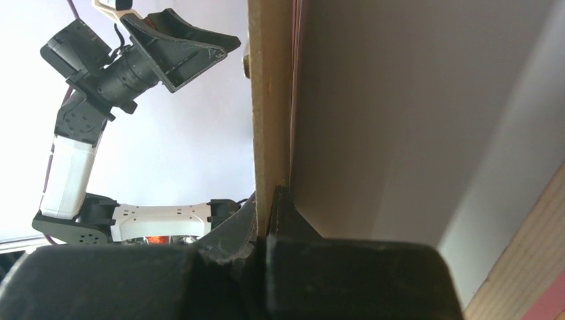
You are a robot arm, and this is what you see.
distance camera the point at <108, 71>
Give it in millimetres. Format: JSON -> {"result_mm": 397}
Measure the straight-line distance from the point at <226, 237> to the point at <234, 80>. Give it in millimetres. Format: JSON -> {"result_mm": 767}
Tell me the depth offset from the point at <470, 241> to the point at <18, 112>. Give it in millimetres. Format: JSON -> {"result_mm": 577}
The point at <226, 237> — depth, in millimetres? Format: JSON -> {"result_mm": 81}
The point at <248, 157> — depth, in millimetres? Format: JSON -> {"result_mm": 950}
The point at <513, 143> vs the point at <234, 80>, which is nearer the lens? Format: JSON -> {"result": "point at <513, 143>"}
